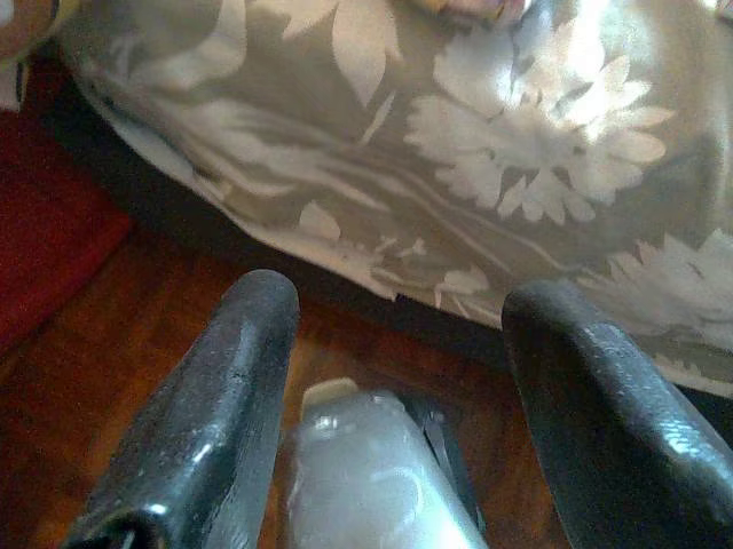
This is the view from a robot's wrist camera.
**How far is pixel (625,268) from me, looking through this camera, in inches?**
I'd say 9.5 in.

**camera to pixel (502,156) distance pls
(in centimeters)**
The depth is 21.6 cm.

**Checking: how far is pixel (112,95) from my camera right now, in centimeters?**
It's roughly 29.7 cm from the lens.

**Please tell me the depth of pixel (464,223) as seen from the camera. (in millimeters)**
Approximately 277 mm.

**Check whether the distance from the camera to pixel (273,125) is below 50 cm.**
Yes

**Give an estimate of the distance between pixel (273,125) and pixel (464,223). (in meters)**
Estimated: 0.125 m.

